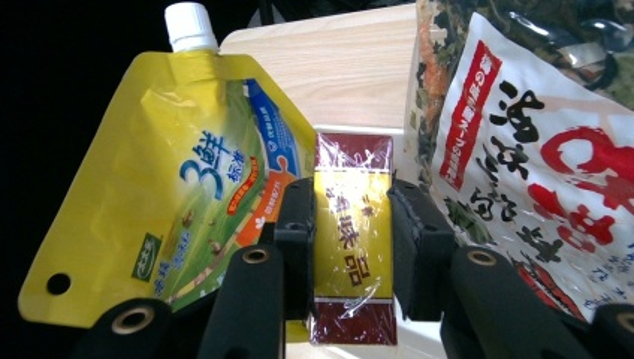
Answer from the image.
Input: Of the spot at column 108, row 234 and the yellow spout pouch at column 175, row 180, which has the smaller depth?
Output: spot at column 108, row 234
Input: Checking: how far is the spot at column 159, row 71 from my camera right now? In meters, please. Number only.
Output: 0.142
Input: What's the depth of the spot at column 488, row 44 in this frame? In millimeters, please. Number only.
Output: 102
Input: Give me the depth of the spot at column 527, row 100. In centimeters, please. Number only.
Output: 9.6
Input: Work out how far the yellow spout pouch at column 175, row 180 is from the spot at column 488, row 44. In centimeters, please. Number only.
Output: 13.4
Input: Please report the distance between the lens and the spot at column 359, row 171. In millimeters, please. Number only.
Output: 100
